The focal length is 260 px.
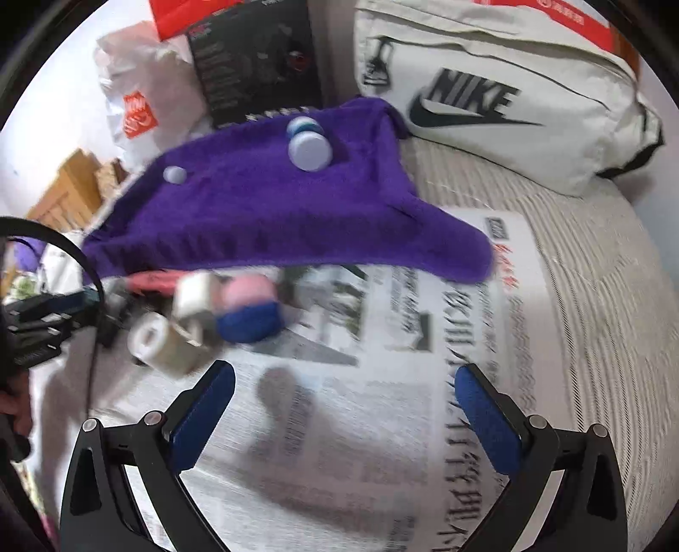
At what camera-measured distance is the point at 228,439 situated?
104mm

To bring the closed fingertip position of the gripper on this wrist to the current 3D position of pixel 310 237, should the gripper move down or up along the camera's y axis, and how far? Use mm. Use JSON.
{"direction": "up", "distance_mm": 66}

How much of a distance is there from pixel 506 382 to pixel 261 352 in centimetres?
12.8

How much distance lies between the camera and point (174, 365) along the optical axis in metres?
0.117

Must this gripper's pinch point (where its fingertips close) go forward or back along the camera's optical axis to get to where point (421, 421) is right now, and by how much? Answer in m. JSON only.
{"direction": "back", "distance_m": 0.027}

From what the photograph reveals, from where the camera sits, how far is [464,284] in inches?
5.55

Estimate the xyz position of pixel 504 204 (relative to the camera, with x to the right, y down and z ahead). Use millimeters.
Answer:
(136, -72, 185)

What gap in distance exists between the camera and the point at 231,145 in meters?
0.281

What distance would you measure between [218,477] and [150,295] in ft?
0.435

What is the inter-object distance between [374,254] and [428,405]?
8.7cm

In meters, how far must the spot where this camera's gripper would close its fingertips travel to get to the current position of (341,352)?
0.005

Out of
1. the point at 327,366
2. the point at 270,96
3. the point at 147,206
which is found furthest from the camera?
the point at 270,96

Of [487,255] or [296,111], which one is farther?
[296,111]

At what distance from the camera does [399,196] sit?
132mm

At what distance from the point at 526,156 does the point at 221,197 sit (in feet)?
1.007

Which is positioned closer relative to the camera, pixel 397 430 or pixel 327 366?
pixel 397 430

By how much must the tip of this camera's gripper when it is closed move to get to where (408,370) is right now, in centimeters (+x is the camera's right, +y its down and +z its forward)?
(2.9, 0.3, -1.1)

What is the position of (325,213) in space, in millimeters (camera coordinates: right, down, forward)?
(-10, -40, 136)

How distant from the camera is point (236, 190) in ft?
0.748

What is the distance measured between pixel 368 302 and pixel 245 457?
10.4 cm

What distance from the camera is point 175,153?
0.285 m

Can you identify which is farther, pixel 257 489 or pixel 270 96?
pixel 270 96

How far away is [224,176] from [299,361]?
23.2cm

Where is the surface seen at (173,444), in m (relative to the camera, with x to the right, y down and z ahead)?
(-0.050, 0.045, 0.054)

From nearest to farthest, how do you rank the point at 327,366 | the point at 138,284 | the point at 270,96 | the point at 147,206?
the point at 327,366 → the point at 138,284 → the point at 147,206 → the point at 270,96

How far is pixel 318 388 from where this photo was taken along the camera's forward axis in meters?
0.119

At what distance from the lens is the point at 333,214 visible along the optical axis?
0.135 m
